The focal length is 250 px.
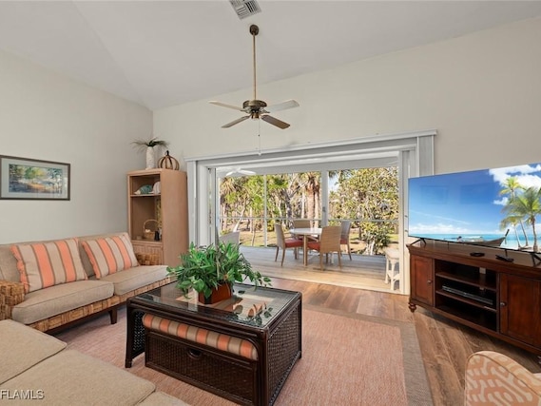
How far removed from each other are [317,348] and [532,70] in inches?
134

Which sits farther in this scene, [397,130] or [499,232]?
[397,130]

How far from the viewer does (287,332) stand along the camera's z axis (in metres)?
1.75

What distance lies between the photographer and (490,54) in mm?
2562

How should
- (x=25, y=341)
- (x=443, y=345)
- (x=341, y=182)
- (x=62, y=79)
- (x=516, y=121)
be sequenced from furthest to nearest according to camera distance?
1. (x=341, y=182)
2. (x=62, y=79)
3. (x=516, y=121)
4. (x=443, y=345)
5. (x=25, y=341)

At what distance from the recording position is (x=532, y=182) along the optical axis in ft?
6.17

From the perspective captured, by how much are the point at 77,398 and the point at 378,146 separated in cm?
332

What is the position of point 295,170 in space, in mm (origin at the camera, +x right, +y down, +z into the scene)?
(608, -777, 6001)

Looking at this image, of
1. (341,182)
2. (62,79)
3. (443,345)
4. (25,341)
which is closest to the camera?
(25,341)

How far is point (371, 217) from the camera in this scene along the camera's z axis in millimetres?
5477

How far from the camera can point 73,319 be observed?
228 centimetres

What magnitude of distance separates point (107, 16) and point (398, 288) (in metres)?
5.04

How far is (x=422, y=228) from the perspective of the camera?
265 cm

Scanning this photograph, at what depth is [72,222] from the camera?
3654 millimetres

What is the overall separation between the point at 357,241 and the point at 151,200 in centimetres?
437

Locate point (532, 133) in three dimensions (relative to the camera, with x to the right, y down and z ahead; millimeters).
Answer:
(2643, -698, 2391)

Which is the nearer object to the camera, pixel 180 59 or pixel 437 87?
pixel 437 87

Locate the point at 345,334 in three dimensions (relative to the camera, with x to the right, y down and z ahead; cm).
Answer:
(70, 121, 228)

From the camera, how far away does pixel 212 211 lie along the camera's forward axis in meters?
4.64

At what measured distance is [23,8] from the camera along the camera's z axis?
2.80 m

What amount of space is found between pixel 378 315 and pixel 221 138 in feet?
11.1

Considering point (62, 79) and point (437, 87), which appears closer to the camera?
point (437, 87)

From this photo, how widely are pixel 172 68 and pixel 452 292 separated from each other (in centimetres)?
447
